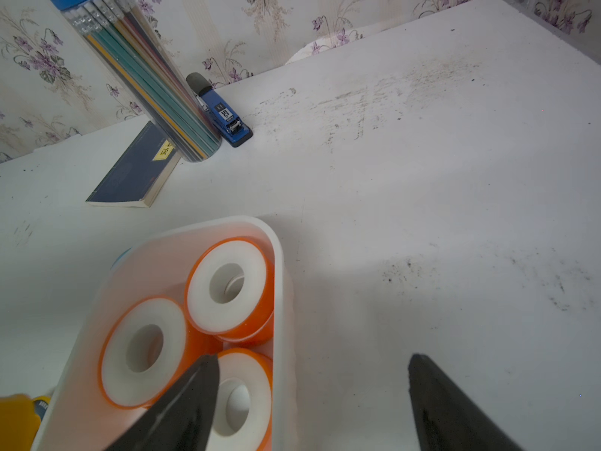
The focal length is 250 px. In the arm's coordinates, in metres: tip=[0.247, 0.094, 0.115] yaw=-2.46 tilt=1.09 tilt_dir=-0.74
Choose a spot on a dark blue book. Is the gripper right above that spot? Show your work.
Dark blue book: at (131, 185)
Spot straight below the gripper: (349, 390)
Error right in the image ~ -0.309 m
Error up in the image ~ 0.248 m
Image right, in the arm's axes = (cos(yaw), sin(yaw)) = (cos(-2.46), sin(-2.46)) = (-0.777, -0.630)
Image up, in the arm's axes = (-sin(yaw), cos(yaw)) = (0.630, -0.777)
Move = error right * image right + error up * image up = -0.309 * (-0.777, -0.630) + 0.248 * (0.630, -0.777) = (0.396, 0.002) m
Target = tip + move = (0.247, 0.094) + (0.396, 0.002) = (0.643, 0.096) m
Length of the move = sqrt(0.396**2 + 0.002**2) = 0.396 m
Lined up (within 0.02 m)? 0.396 >= 0.02, so no
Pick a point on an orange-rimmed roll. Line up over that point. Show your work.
Orange-rimmed roll: at (231, 279)
Spot straight below the gripper: (349, 390)
Error right in the image ~ -0.087 m
Error up in the image ~ 0.072 m
Image right, in the arm's axes = (cos(yaw), sin(yaw)) = (cos(-2.46), sin(-2.46)) = (-0.777, -0.630)
Image up, in the arm's axes = (-sin(yaw), cos(yaw)) = (0.630, -0.777)
Move = error right * image right + error up * image up = -0.087 * (-0.777, -0.630) + 0.072 * (0.630, -0.777) = (0.113, -0.001) m
Target = tip + move = (0.247, 0.094) + (0.113, -0.001) = (0.360, 0.093) m
Length of the move = sqrt(0.113**2 + (-0.001)**2) = 0.113 m
Lined up before the move (within 0.02 m)? 0.113 >= 0.02, so no
